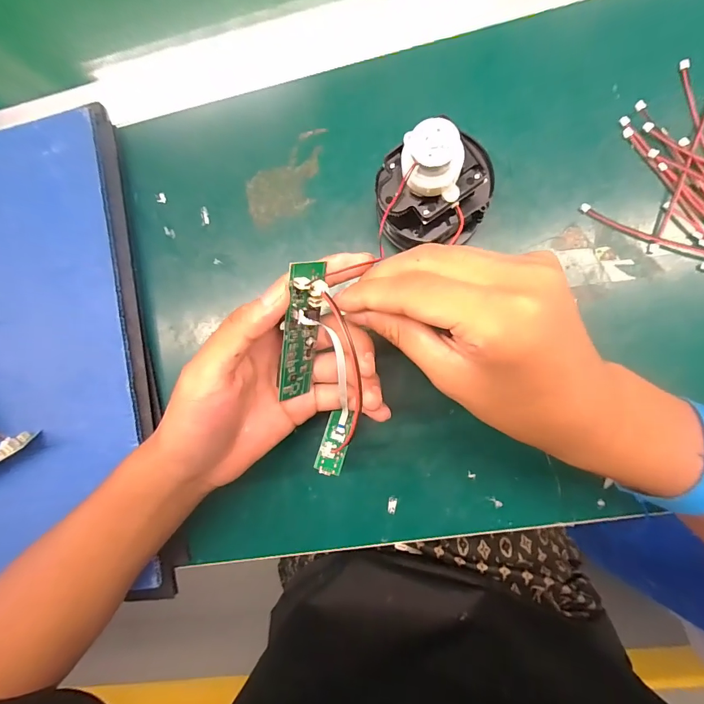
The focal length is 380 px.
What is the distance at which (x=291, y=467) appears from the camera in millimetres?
276

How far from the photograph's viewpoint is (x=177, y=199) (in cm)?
29.6

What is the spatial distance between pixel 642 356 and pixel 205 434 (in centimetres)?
27.4

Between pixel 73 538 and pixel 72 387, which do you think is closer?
pixel 73 538

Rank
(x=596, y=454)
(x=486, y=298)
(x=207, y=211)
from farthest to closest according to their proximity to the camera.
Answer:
(x=207, y=211) → (x=596, y=454) → (x=486, y=298)

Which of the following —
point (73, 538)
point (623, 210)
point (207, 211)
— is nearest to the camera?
point (73, 538)

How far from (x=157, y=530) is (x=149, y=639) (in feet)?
4.191

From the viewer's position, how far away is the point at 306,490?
0.278 m

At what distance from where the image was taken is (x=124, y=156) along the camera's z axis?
0.295 metres

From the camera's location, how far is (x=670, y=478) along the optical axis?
0.180m

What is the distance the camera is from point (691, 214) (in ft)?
0.807

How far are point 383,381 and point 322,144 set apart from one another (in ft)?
0.586

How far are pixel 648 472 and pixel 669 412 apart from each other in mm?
33

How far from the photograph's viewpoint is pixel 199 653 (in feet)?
3.894

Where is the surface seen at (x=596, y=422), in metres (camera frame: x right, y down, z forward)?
(0.109, 0.031, 0.169)

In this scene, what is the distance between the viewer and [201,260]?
29.3cm

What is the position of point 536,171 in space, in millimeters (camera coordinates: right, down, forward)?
(126, -124, 261)

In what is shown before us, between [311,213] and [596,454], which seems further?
[311,213]

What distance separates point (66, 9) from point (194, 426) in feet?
4.255

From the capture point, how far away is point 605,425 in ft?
0.562

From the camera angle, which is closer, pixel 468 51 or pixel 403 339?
pixel 403 339

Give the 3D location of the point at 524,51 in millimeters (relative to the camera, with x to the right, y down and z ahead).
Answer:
(119, -207, 262)

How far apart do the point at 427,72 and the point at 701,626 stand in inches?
31.81
